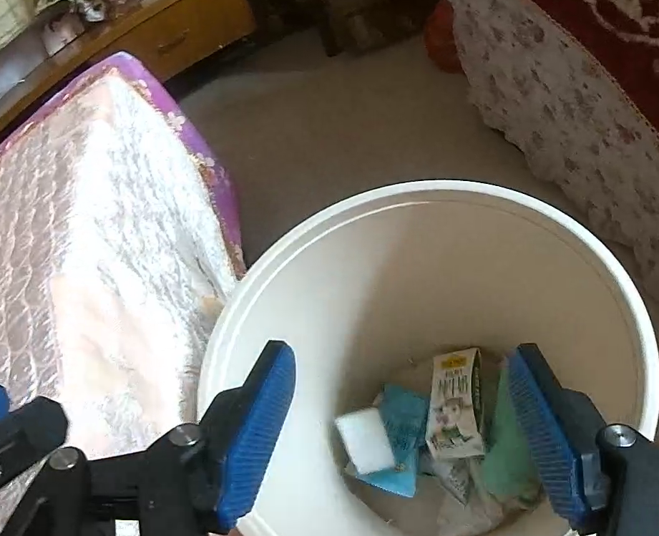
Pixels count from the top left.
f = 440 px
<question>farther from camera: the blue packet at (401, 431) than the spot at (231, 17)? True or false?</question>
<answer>false</answer>
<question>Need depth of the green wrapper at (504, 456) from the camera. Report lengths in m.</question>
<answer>The range from the camera to the green wrapper at (504, 456) is 0.346 meters.</answer>
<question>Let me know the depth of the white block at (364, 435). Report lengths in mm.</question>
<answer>In camera coordinates, the white block at (364, 435) has a depth of 380 millimeters.</answer>
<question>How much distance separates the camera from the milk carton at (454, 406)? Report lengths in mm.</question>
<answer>From where the picture was taken, the milk carton at (454, 406) is about 379 millimeters away.</answer>
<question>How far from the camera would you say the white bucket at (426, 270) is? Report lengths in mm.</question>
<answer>The estimated depth of the white bucket at (426, 270) from the camera is 347 millimeters.</answer>
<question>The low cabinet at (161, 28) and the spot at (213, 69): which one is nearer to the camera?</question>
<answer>Of the low cabinet at (161, 28) and the spot at (213, 69), the one in front from the camera's view is the low cabinet at (161, 28).</answer>
